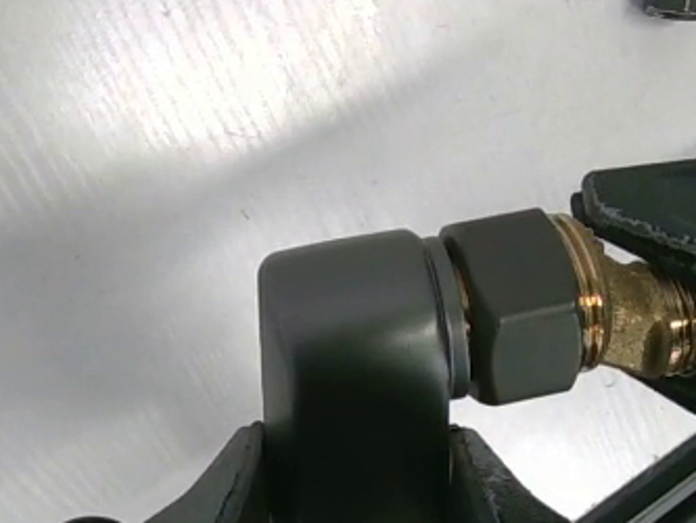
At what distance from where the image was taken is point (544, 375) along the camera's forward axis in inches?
4.97

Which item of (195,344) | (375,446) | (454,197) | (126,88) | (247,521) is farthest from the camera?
(454,197)

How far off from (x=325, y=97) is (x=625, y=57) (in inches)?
4.81

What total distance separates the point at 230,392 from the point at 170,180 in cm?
7.4

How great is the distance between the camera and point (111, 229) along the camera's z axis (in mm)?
258

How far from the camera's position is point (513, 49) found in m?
0.30

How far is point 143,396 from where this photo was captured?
0.27 metres

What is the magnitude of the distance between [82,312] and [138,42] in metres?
0.08

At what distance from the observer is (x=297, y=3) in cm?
26.8

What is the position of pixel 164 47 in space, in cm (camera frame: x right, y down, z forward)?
(-5.5, -6.4, 25.6)

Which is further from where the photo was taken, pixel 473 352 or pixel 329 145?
pixel 329 145

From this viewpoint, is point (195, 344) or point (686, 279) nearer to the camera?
point (686, 279)

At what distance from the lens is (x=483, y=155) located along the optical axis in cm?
30.2

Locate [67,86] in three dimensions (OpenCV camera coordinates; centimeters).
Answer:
(-8.1, -5.0, 24.7)

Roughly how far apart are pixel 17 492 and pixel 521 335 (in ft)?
0.66

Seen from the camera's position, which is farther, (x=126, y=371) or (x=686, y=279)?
(x=126, y=371)

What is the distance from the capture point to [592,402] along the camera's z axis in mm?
340

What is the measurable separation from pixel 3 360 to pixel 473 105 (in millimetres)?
178

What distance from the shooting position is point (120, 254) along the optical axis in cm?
26.0

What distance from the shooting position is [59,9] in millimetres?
244

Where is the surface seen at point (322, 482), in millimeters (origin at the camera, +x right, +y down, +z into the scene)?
(-4, 35, 128)

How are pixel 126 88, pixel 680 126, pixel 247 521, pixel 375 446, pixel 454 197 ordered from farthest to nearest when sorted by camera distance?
pixel 680 126 → pixel 454 197 → pixel 126 88 → pixel 375 446 → pixel 247 521

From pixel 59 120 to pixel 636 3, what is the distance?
211 millimetres
